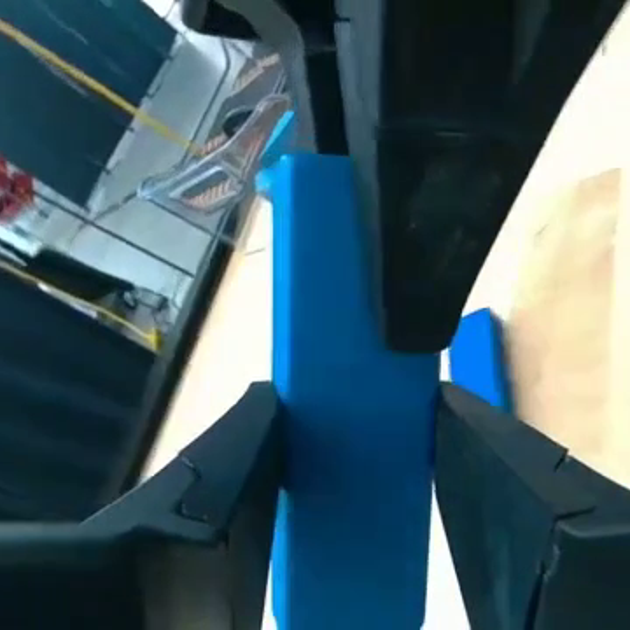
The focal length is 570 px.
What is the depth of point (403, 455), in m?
0.103
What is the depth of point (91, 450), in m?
1.470
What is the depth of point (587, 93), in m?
0.322
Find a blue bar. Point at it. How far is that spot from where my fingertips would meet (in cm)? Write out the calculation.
Where the fingertips would meet: at (350, 420), depth ≈ 11.0 cm
Blue bar: at (357, 391), depth ≈ 10.0 cm
Forward = object depth − fingertip depth = 10.0 − 11.0 = -1.0 cm
Right of the fingertips ≈ 0.0 cm
Down from the fingertips ≈ -0.7 cm
Distance = √(forward² + right² + down²) = √((-1.0)² + 0.0² + (-0.7)²) = 1.2 cm
